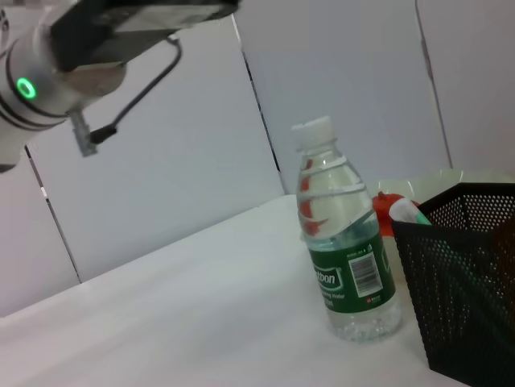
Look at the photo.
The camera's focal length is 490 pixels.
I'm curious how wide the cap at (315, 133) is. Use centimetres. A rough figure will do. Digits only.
2
